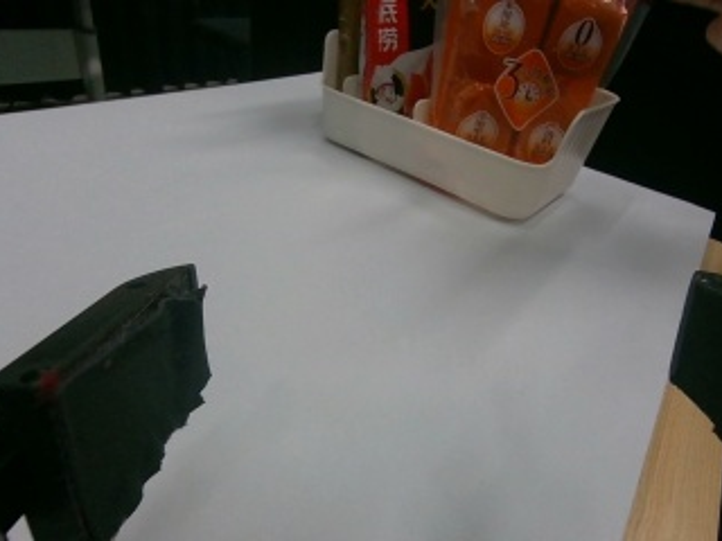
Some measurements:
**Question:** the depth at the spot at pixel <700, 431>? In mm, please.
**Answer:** 250

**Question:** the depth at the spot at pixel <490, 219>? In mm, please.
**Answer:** 379

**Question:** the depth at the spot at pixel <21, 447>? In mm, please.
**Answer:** 58

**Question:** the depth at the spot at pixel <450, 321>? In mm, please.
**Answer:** 269

